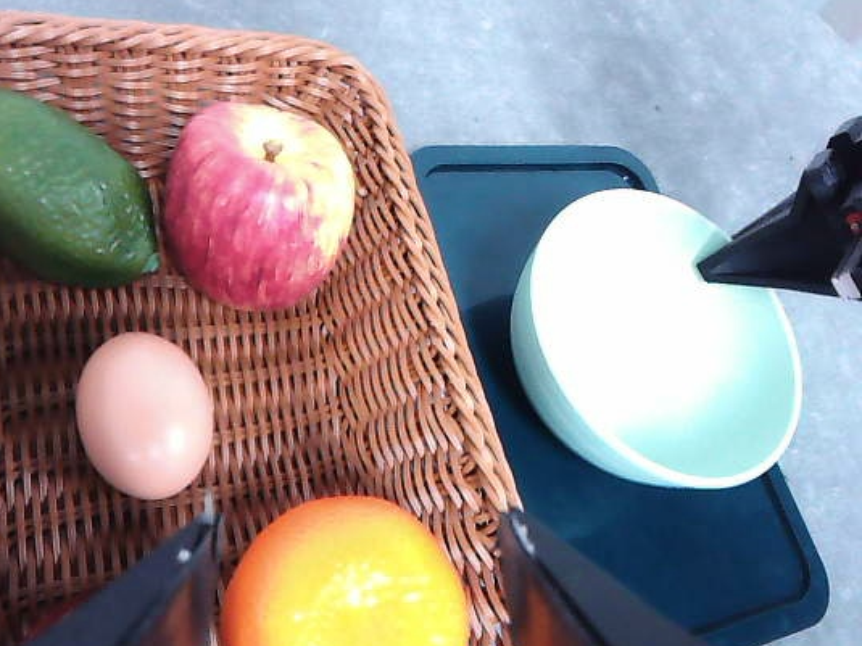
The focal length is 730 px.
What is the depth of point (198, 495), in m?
0.273
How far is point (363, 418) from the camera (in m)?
0.298
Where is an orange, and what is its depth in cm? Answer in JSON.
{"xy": [347, 617], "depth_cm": 21.3}
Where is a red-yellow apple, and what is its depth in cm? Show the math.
Location: (260, 203)
Edges: (241, 309), (274, 108)
Apparent size = √((274 − 241)² + (309 − 108)²) = 204 px
Actual size ≈ 7.6 cm
Distance from the camera = focal length × actual size ÷ apparent size = 730 × 7.6 ÷ 204 = 27.2 cm
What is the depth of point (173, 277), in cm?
30.4
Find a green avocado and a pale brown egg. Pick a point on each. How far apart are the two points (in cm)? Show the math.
Green avocado: pixel (39, 182), depth ≈ 24.5 cm
Pale brown egg: pixel (145, 414), depth ≈ 23.9 cm
Difference in the image plane ≈ 8.5 cm
Depth difference = 24.5 − 23.9 = 0.6 cm
Straight-line distance = √(difference in the image plane² + depth difference²) = √(8.5² + 0.6²) = 8.5 cm
